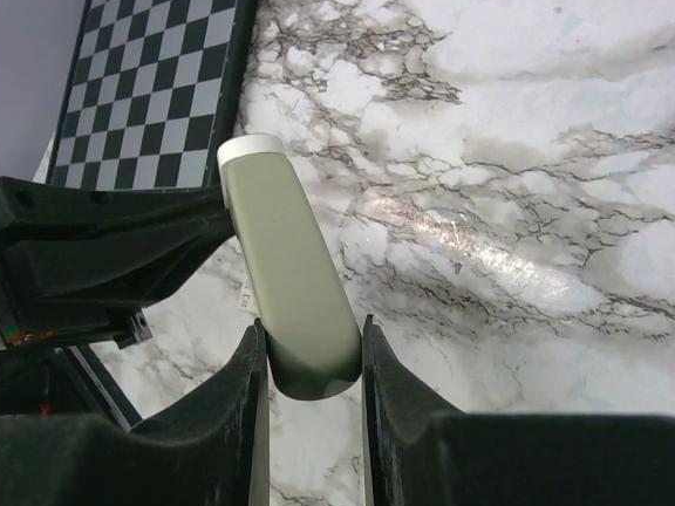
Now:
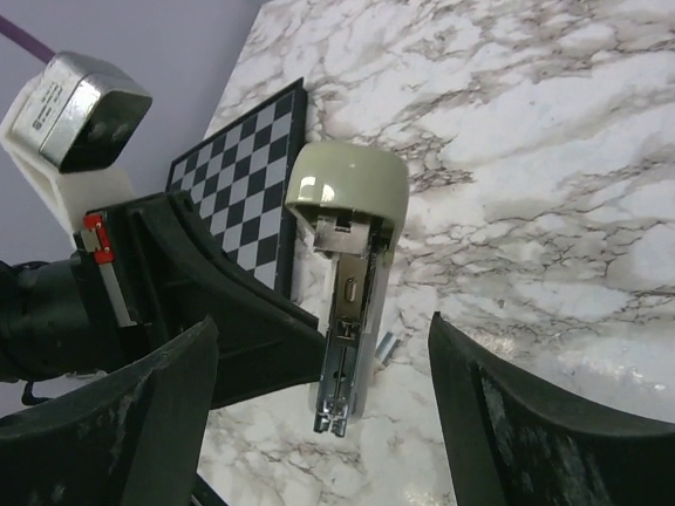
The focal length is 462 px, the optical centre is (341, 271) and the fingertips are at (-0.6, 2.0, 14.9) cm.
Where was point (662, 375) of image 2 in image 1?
[612, 395]
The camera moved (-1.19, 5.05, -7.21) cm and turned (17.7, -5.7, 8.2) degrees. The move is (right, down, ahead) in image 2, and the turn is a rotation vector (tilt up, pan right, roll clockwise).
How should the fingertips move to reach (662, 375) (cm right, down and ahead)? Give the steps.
Same point in image 1: (612, 395)
Lens distortion: small
Without the rotation = (612, 395) rotated by (-17.7, 5.7, -8.2) degrees = (752, 529)
Parallax in y = 529 - 375 = 154 px
Pixels from centre = 529 - 271 = 258 px
Depth = (focal length * move down - pixels from centre * move ahead) / parallax = (462 * 5.05 - 258 * (-7.21)) / 154 = (2333.1 - (-1860.18)) / 154 = 4193.28 / 154 = 27.2 cm
Right of the camera: about 19.2 cm
Down from the camera: about 6.2 cm
From the fingertips = (right, down, depth) - fingertips = (19.2, 6.2, 27.2) - (-0.6, 2.0, 14.9) = (19.8, 4.2, 12.3) cm
Would the fingertips close on that exact spot? no
